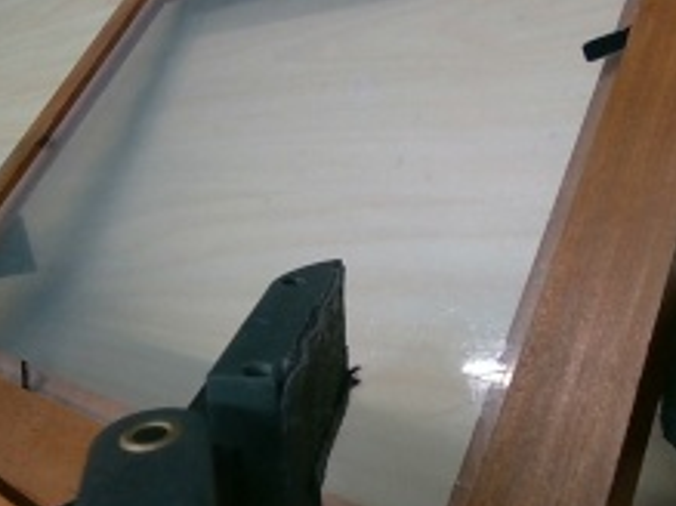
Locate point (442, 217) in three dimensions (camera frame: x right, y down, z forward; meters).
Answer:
(0.026, -0.009, 0.166)

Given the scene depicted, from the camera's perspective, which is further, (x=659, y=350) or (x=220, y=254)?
(x=220, y=254)

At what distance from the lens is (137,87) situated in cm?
30.8

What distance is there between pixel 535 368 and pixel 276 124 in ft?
0.552

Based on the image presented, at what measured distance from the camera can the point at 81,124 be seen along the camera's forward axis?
324 millimetres

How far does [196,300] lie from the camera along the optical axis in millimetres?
219

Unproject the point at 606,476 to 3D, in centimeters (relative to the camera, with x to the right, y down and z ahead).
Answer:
(3.0, 2.5, 7.0)

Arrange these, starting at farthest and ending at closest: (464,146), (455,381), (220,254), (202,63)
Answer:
(202,63) > (220,254) > (464,146) > (455,381)

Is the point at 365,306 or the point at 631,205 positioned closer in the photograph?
the point at 631,205

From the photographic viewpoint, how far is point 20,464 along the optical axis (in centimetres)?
14.8

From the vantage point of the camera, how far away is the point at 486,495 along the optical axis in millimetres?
82

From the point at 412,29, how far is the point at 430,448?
4.90 inches

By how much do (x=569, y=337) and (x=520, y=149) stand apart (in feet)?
0.298

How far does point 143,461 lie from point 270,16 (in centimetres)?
22.2

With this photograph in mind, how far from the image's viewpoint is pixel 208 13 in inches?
11.53

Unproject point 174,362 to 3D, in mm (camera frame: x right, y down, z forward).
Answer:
(-48, 33, 213)

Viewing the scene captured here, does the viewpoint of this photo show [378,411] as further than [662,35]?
Yes

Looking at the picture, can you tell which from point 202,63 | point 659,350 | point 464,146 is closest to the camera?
point 659,350

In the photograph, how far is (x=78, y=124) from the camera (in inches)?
12.76

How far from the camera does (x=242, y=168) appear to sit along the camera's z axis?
0.232 m

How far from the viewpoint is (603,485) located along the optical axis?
0.231 feet

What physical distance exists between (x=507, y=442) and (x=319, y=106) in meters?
0.160

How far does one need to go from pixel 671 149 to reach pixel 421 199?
0.315 ft
